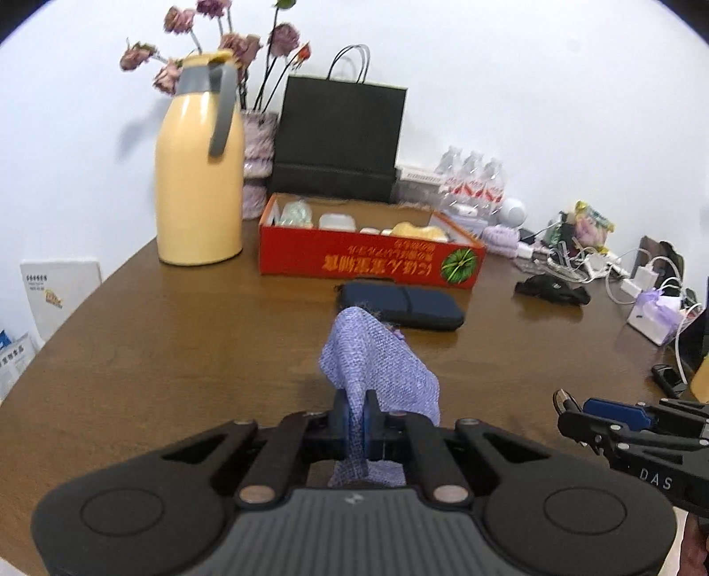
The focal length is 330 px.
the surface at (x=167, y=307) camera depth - 33 cm
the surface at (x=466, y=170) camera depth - 74 cm
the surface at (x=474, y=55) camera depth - 58 cm
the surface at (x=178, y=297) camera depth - 35 cm
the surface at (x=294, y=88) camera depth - 54 cm
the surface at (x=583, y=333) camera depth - 43 cm
